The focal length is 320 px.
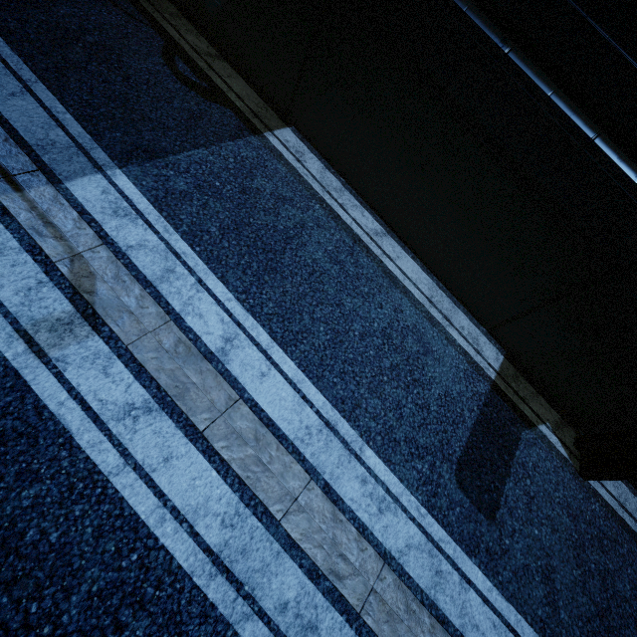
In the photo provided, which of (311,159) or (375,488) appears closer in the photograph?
(375,488)

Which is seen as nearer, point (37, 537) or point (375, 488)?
point (37, 537)

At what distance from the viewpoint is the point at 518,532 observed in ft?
15.1

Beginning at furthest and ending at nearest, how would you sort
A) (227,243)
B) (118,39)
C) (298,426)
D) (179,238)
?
(118,39)
(227,243)
(179,238)
(298,426)

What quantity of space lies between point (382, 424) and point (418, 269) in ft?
10.7

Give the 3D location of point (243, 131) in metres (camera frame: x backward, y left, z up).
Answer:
(-5.88, 1.39, 3.45)

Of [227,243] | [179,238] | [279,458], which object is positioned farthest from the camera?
[227,243]

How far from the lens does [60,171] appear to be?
4.09 m

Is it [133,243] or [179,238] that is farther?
[179,238]

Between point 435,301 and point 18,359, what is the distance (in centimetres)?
599

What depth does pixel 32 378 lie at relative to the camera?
120 inches

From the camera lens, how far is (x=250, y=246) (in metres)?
4.81

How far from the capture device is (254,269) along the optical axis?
466cm

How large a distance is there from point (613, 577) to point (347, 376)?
5302 millimetres

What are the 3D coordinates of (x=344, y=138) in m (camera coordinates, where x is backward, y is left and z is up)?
(-6.07, -0.50, 3.42)

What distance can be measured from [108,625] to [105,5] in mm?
9057

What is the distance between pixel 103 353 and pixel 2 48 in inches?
190

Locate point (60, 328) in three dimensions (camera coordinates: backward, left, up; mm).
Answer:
(-3311, 2685, -109)

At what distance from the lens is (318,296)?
194 inches

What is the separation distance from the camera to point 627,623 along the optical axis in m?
4.71

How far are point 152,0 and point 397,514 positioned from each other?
10.2 metres

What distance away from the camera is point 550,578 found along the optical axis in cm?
449

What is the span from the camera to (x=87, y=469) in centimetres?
292
